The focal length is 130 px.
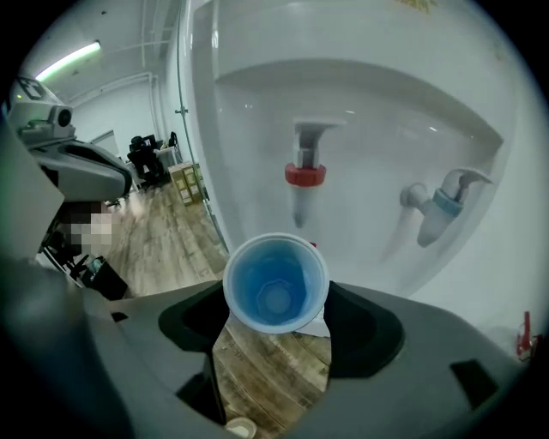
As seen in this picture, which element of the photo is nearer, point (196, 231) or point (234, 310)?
point (234, 310)

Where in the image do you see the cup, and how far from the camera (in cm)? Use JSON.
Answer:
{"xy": [276, 283], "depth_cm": 10.5}

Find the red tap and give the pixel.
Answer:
(305, 176)

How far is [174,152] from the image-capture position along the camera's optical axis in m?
2.424

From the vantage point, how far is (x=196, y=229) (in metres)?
1.070

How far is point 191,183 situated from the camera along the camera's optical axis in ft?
4.552

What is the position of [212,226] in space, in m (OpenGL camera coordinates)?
(-0.573, -0.077, -1.099)

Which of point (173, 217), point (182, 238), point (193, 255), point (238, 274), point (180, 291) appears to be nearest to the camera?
point (180, 291)

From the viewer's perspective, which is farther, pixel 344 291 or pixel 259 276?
pixel 259 276

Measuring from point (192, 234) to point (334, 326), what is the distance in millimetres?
1230

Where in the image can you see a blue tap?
(446, 205)

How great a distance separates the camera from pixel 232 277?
0.085 metres

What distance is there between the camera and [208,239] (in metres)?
0.974

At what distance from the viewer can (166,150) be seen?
2295mm

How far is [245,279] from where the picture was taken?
9.6 centimetres

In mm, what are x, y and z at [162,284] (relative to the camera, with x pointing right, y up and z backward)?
(-751, -438, -640)

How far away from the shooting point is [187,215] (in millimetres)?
1255

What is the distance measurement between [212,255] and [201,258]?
0.280 ft

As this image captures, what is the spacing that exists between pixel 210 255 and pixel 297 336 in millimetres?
731
